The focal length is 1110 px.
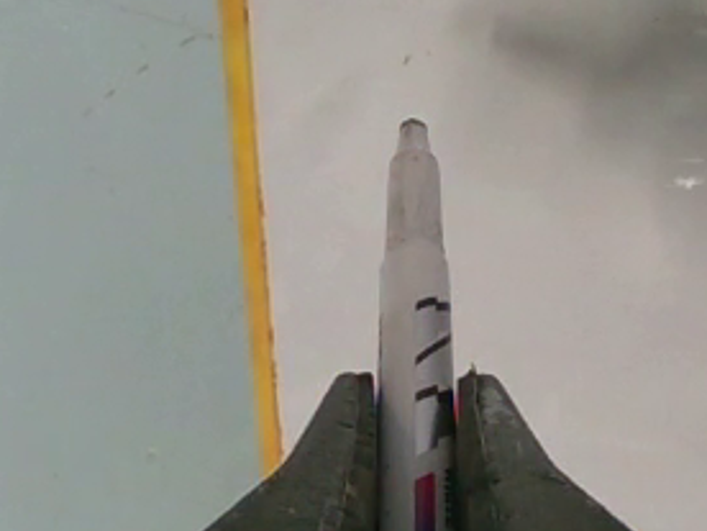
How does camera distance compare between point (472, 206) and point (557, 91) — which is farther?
point (472, 206)

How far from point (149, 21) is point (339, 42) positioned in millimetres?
200

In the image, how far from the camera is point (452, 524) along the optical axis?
11.1cm

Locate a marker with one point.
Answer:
(413, 270)

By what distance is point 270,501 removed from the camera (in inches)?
3.93

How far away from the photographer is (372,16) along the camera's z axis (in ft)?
0.72

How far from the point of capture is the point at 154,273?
390mm

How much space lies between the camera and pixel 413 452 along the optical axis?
118 mm

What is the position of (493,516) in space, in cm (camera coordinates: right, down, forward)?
(1.2, 2.1, 9.4)

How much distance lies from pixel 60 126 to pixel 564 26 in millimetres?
252

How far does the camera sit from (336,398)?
0.13 meters

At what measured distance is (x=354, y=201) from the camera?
251 mm

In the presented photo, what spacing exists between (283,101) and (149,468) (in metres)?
0.18

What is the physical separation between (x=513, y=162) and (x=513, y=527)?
151 millimetres

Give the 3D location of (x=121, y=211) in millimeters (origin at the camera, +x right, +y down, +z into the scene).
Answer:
(-82, -19, 398)

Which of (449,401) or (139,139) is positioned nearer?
(449,401)

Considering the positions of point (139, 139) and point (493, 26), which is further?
point (139, 139)

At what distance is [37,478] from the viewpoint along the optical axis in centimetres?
38.9
